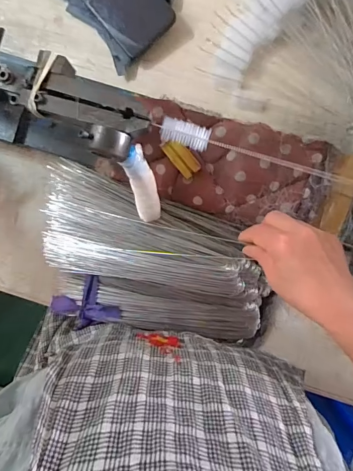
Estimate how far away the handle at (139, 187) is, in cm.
37.4
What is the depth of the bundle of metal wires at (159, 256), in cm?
44.3
